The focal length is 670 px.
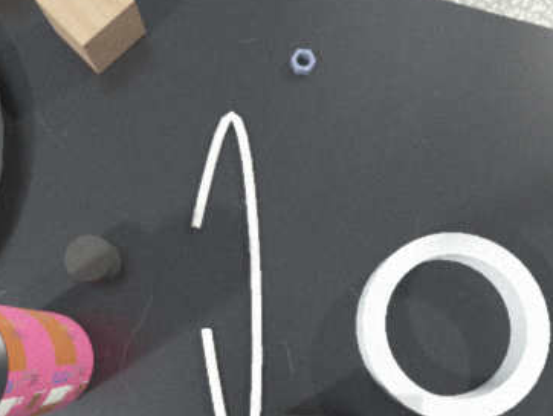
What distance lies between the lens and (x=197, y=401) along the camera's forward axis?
14.23 inches

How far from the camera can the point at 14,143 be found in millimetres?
387

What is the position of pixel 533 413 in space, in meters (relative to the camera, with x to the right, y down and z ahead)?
(0.142, 0.113, 0.365)

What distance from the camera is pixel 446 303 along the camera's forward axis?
37.6 cm

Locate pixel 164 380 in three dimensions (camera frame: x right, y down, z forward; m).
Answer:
(-0.062, 0.094, 0.363)

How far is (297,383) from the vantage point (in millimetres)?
365

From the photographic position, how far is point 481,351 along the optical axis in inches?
14.61

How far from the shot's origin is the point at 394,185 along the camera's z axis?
389 millimetres

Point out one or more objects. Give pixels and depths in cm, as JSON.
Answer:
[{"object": "block", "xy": [92, 14], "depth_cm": 36.4}, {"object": "nut", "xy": [303, 55], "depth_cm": 40.0}, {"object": "cap", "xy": [92, 260], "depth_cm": 35.1}]

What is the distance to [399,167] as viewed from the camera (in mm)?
391

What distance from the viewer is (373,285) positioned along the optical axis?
35.3 cm
